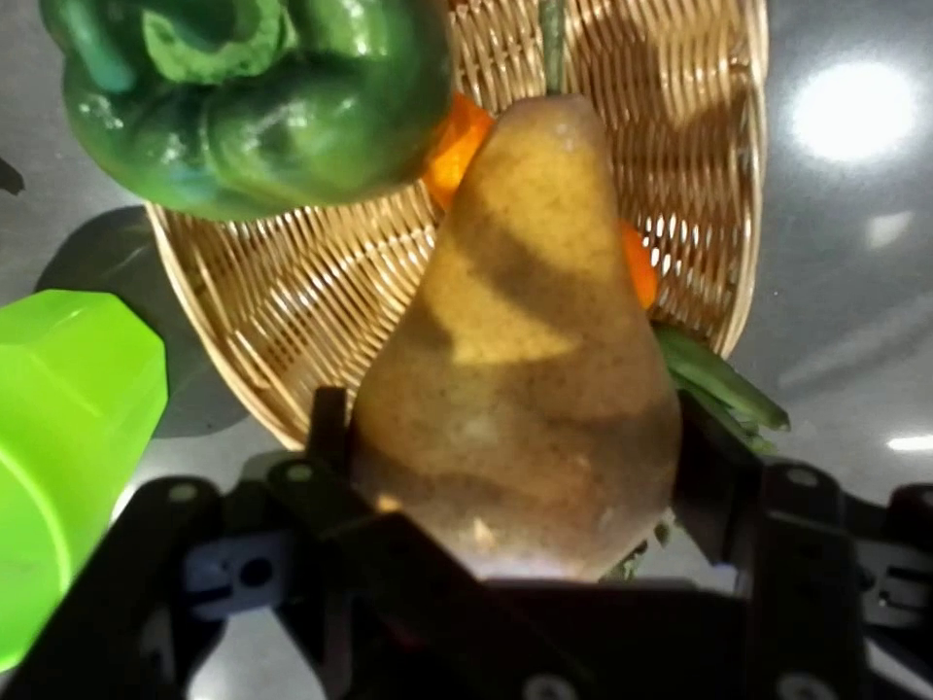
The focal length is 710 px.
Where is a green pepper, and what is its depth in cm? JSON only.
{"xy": [258, 117], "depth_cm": 13.0}
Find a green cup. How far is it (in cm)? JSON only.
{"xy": [63, 390], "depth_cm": 19.9}
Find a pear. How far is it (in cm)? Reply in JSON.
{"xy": [518, 339], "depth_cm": 13.2}
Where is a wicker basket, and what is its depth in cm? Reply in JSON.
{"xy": [321, 301], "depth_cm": 24.5}
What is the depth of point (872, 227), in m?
0.247
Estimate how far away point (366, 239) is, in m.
0.254
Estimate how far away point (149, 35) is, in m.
0.137
